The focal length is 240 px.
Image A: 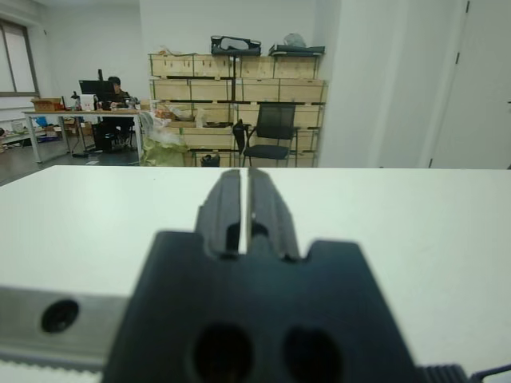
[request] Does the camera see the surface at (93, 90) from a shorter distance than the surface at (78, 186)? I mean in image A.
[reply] no
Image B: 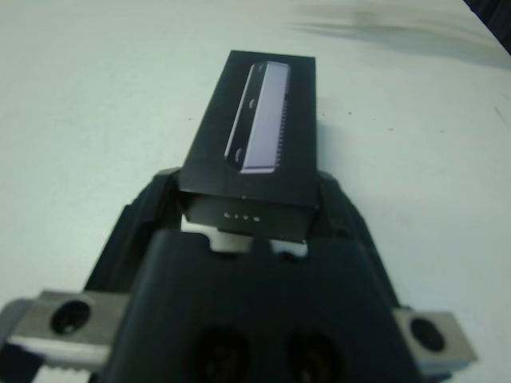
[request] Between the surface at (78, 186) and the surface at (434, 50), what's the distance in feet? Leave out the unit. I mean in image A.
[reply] 8.3
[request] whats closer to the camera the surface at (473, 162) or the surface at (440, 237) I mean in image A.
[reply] surface at (440, 237)
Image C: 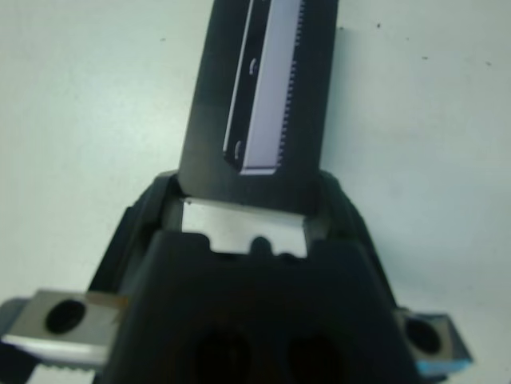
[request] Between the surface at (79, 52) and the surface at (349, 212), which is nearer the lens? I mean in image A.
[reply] surface at (349, 212)
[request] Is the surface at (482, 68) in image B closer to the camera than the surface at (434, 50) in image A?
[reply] yes
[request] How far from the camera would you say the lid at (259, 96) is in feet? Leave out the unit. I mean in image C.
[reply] 0.3
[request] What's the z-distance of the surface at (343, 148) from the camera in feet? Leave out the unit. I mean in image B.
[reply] 0.5
